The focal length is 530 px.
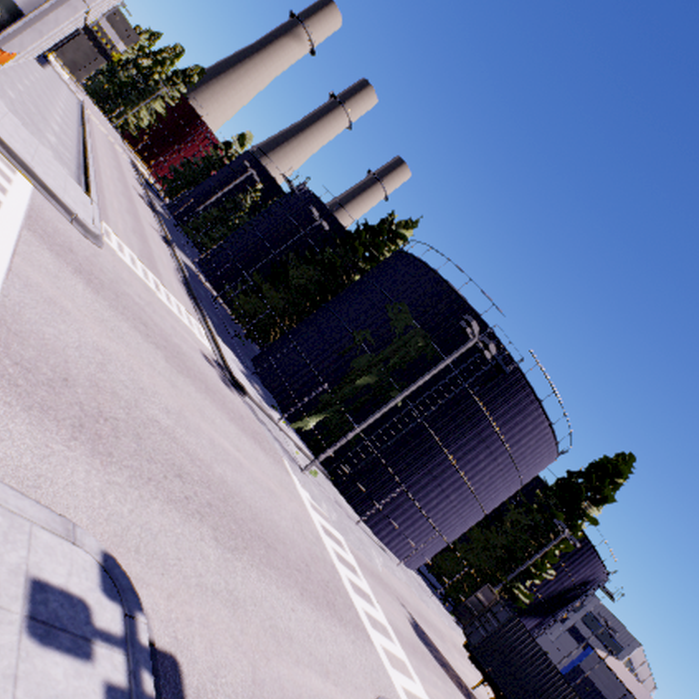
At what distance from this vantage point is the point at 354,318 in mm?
32189

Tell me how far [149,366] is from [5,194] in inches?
215

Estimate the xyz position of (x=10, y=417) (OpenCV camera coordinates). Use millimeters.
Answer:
(-4544, 976, 7533)

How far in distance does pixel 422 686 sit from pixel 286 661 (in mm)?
9003

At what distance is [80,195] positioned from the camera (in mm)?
22275

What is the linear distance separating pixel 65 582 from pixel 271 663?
4476 millimetres

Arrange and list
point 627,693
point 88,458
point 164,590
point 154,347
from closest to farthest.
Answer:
point 164,590 < point 88,458 < point 154,347 < point 627,693

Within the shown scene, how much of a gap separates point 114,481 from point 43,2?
28.0 meters

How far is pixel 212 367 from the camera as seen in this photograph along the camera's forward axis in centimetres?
2267

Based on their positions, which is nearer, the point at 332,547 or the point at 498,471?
the point at 332,547

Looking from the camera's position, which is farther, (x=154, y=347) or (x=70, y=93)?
(x=70, y=93)

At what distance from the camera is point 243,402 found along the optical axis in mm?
23339

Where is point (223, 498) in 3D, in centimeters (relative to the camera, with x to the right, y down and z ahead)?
(-291, 357, 1244)

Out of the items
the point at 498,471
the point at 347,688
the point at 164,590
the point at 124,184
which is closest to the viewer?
the point at 164,590

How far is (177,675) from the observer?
6363 mm

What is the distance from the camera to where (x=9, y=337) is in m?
9.20

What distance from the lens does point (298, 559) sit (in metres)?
14.0

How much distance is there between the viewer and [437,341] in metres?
29.6

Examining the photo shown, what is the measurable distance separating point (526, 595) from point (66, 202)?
36.8 m

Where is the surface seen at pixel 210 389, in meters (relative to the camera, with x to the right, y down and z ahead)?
(-4.91, 1.55, 19.50)

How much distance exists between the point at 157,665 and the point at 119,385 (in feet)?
23.1

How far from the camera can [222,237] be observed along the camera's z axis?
198 ft

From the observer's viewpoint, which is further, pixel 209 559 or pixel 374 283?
pixel 374 283
